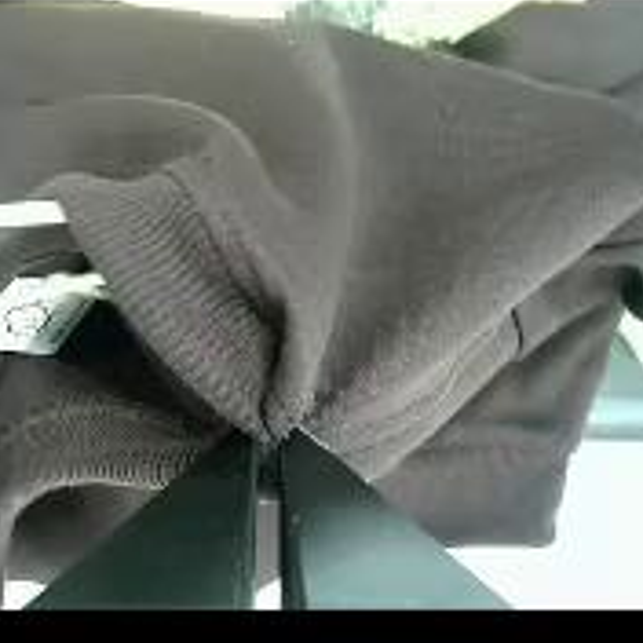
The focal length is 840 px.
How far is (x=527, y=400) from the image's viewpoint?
1.390 ft

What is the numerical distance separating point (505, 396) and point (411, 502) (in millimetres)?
72

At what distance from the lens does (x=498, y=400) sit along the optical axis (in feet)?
1.388

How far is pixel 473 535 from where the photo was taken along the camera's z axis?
43.2 cm

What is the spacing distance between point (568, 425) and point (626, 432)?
0.042 m

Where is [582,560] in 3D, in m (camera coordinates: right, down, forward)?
(0.140, 0.129, 0.459)

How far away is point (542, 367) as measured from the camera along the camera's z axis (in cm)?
42.5

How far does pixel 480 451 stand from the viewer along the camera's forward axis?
423mm

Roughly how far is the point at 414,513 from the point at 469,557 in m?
0.042

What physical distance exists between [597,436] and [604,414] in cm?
1.2

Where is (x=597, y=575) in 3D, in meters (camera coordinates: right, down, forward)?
(0.149, 0.138, 0.462)

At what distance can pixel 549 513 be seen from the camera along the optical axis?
43.3 centimetres

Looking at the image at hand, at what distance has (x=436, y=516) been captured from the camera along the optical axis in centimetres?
43.0

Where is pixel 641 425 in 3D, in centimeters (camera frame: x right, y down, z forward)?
(16.5, 5.4, 44.6)

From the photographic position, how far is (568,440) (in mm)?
424

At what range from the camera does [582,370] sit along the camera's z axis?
42.5 centimetres

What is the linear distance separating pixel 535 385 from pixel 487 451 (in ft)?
0.132
